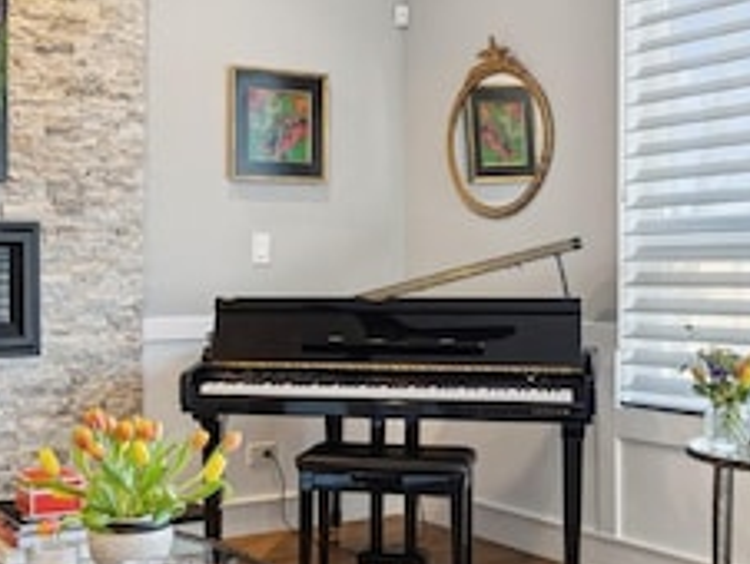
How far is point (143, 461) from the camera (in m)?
2.074
